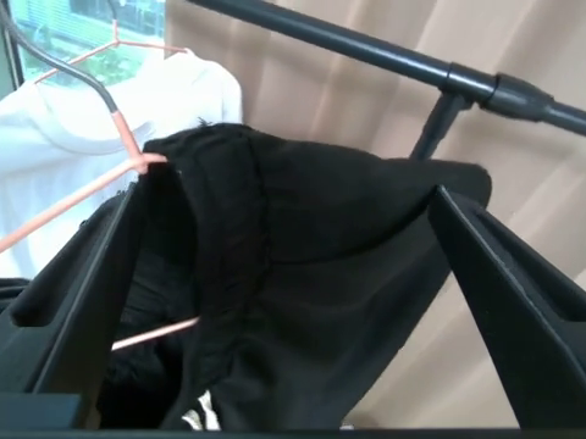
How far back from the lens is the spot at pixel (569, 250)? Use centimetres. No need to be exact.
About 66 cm
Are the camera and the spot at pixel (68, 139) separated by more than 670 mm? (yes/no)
No
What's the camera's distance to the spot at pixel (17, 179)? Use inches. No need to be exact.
About 17 in
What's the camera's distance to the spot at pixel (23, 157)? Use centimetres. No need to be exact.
About 42 cm
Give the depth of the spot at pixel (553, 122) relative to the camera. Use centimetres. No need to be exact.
About 37 cm
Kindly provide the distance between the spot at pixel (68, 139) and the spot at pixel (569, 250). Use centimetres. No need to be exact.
About 75 cm
